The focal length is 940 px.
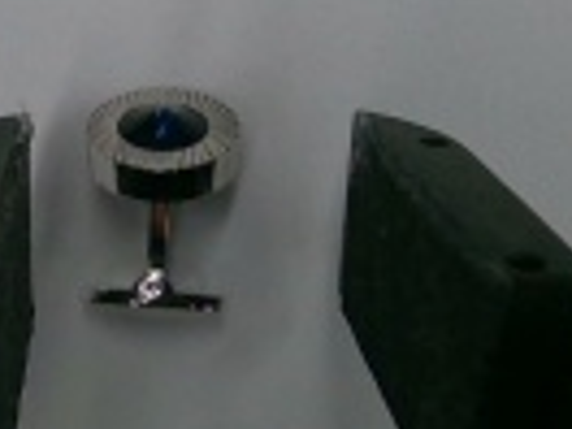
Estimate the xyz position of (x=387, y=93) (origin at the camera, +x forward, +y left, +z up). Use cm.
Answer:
(12.5, -1.3, 1.6)

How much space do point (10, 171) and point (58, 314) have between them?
1.42 inches

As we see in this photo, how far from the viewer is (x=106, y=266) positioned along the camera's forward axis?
12.1 centimetres

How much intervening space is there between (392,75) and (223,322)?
39 millimetres

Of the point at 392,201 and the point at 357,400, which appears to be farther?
the point at 357,400

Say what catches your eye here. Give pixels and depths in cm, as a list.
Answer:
- silver cufflink [162, 149]: 11.6 cm

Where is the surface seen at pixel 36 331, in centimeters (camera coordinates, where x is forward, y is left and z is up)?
(12.0, 3.2, -1.5)

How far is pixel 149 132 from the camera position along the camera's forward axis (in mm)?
117

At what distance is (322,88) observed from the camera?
124mm

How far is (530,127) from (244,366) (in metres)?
0.05

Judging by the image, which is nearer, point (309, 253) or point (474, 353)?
point (474, 353)

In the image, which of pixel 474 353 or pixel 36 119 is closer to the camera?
pixel 474 353

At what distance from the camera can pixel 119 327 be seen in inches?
4.78

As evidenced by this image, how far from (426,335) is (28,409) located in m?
0.06

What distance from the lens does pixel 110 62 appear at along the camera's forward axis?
0.12m

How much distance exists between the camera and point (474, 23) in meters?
0.13

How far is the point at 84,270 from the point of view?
0.12 m

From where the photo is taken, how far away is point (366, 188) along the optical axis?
0.317ft
